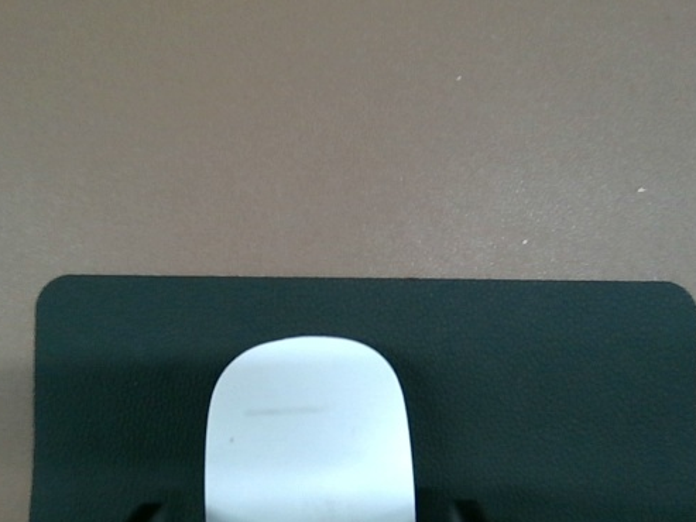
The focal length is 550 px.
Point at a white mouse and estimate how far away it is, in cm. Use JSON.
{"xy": [312, 460], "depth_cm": 15.5}
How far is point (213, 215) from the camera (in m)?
0.170
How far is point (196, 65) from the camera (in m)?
0.170
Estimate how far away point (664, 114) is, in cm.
16.7
